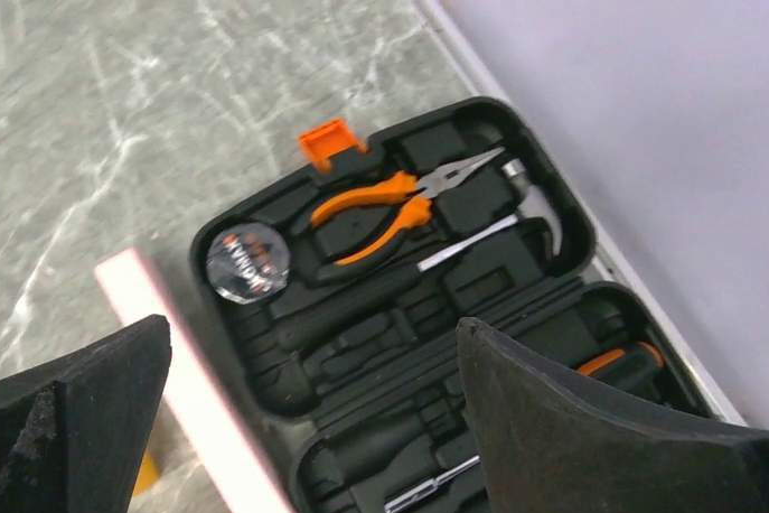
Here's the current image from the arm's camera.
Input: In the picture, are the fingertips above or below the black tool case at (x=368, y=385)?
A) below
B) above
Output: B
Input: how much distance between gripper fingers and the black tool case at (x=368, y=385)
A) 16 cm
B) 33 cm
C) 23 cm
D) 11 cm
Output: A
